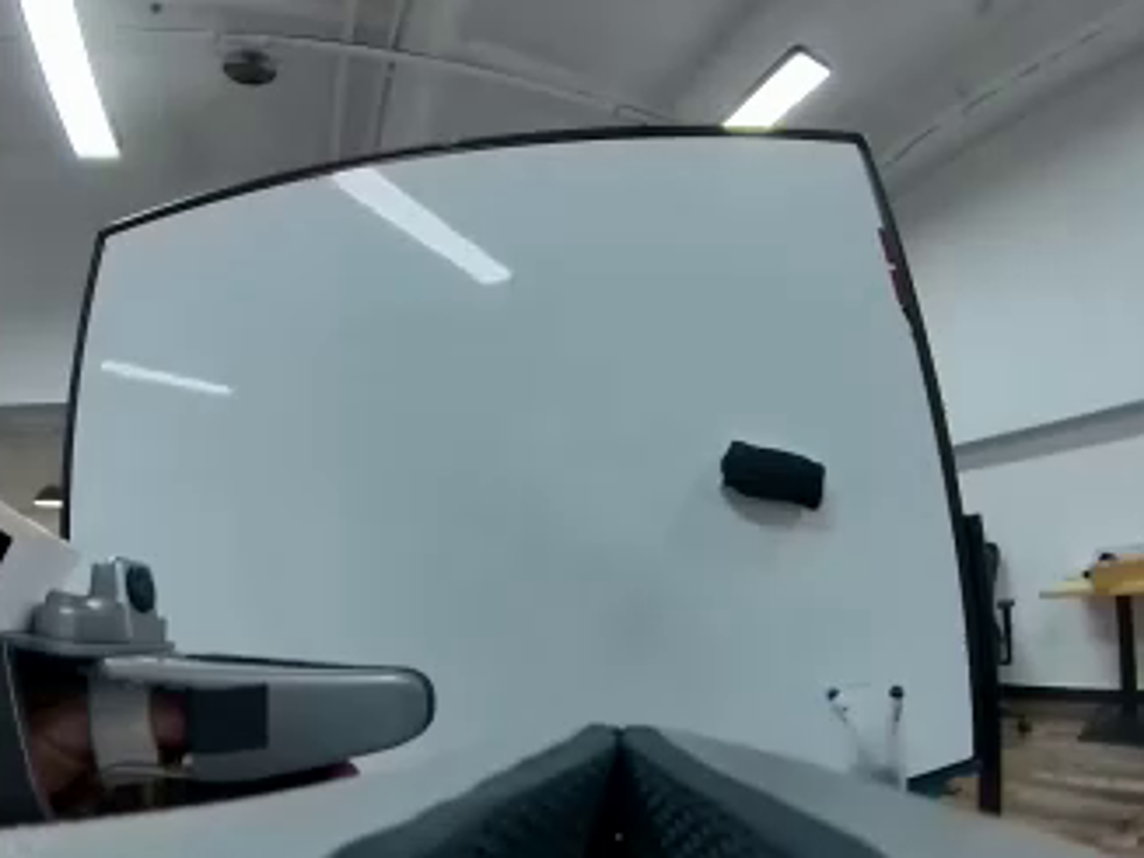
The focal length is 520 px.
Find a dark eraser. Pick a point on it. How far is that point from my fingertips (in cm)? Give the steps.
Where the fingertips would meet: pixel (591, 713), depth ≈ 10.7 cm
Dark eraser: pixel (771, 481), depth ≈ 56.9 cm
Forward = object depth - fingertip depth = 56.9 - 10.7 = 46.2 cm
Right of the fingertips ≈ 16.9 cm
Down from the fingertips ≈ -3.6 cm
Total distance = sqrt(forward^2 + right^2 + down^2) = sqrt(46.2^2 + 16.9^2 + (-3.6)^2) = 49.3 cm
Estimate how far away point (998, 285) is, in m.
2.46
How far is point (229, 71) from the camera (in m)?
1.36
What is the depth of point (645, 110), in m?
2.59
